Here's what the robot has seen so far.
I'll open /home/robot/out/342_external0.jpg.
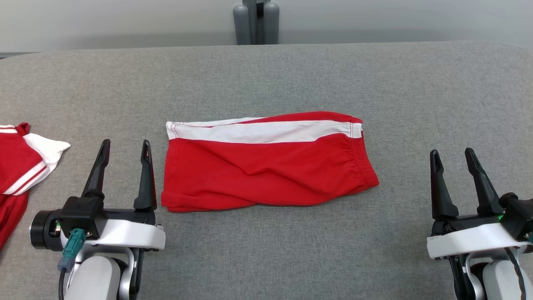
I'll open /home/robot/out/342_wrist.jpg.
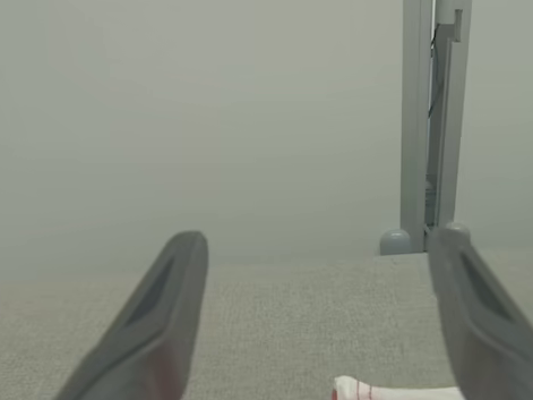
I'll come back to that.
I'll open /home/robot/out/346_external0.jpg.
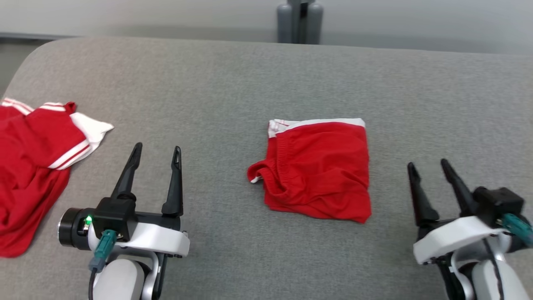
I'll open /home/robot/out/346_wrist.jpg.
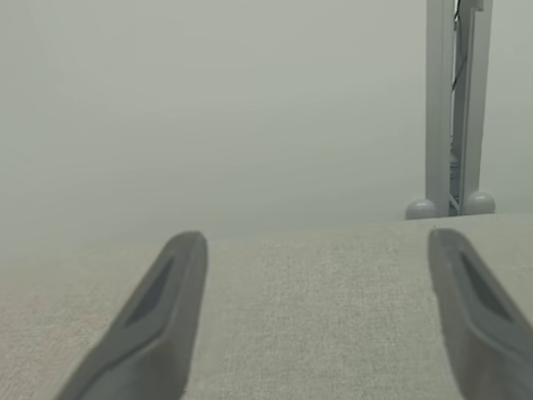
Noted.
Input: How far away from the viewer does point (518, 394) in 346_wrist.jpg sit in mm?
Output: 68 mm
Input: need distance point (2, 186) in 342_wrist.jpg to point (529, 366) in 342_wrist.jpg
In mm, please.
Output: 732 mm
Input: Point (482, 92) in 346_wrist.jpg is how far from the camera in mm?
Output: 643 mm
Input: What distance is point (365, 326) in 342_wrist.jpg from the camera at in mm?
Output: 326 mm
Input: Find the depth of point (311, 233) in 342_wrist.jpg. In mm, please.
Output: 705 mm
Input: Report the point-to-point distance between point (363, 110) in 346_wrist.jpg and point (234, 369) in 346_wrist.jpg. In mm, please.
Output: 441 mm
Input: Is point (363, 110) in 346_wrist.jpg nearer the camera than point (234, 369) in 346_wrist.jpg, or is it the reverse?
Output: Point (234, 369) in 346_wrist.jpg
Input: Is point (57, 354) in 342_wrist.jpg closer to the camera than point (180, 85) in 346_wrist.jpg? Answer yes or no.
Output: Yes
